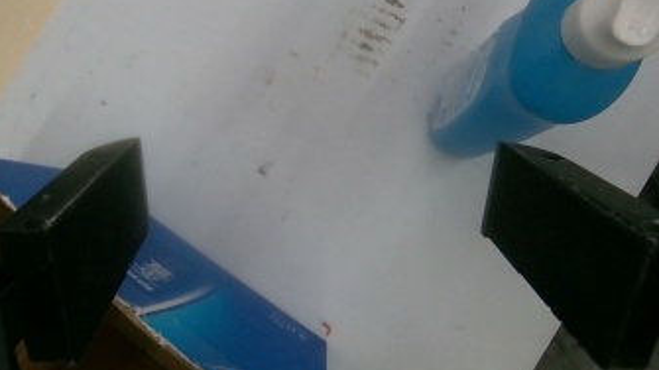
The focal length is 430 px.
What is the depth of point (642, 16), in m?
0.15
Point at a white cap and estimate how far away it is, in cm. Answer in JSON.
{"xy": [616, 20], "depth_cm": 15.2}
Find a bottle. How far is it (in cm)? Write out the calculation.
Position in the image: (549, 71)
Opposite edges: (503, 24), (593, 114)
Apparent span = √((593 − 503)² + (114 − 24)²) = 127 px
True span ≈ 5.9 cm
Distance = focal length × true span ÷ apparent span = 430 × 5.9 ÷ 127 = 20.0 cm
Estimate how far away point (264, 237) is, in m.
0.35
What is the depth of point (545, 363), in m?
0.41
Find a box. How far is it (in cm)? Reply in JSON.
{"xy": [211, 329], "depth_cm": 23.2}
